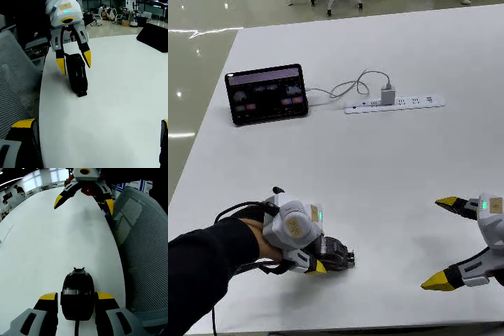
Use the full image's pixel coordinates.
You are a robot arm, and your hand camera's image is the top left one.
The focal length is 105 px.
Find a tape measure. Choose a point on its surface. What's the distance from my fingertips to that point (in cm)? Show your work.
Where the fingertips would meet: at (99, 120), depth ≈ 12.5 cm
Tape measure: at (76, 75), depth ≈ 24.7 cm
Ahead = object depth - fingertip depth = 24.7 - 12.5 = 12.2 cm
Right of the fingertips ≈ -5.0 cm
Down from the fingertips ≈ -5.5 cm
Straight-line distance = sqrt(ahead^2 + right^2 + down^2) = sqrt(12.2^2 + (-5.0)^2 + (-5.5)^2) = 14.3 cm
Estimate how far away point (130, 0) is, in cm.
470.4
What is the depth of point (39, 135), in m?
0.17
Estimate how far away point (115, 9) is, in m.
4.56
